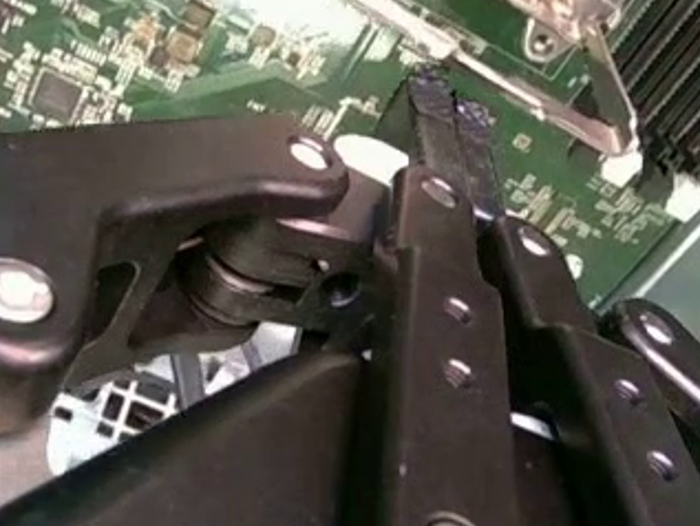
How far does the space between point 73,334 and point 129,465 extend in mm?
12

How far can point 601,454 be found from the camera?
3.36 inches

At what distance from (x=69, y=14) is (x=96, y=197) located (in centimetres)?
14.4

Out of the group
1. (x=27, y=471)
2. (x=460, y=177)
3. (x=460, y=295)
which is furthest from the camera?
(x=460, y=177)

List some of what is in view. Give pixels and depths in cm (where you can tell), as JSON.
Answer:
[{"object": "retention lever", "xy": [568, 118]}, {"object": "socket", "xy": [539, 1], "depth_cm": 20.0}]

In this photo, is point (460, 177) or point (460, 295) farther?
point (460, 177)

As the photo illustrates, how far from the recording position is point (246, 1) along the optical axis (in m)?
0.208

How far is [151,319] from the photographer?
10.6cm

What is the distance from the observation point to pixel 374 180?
0.129 meters

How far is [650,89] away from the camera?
0.213 m

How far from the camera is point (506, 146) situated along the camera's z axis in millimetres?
229

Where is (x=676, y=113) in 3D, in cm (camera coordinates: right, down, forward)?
(8.2, -3.7, 21.6)

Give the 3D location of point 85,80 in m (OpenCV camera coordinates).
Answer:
(-0.068, -0.047, 0.222)

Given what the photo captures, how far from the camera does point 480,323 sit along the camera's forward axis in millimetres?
94

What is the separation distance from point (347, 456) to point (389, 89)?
156 mm

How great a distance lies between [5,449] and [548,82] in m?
0.176

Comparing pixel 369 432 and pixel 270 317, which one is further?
pixel 270 317

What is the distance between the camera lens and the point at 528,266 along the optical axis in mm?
120
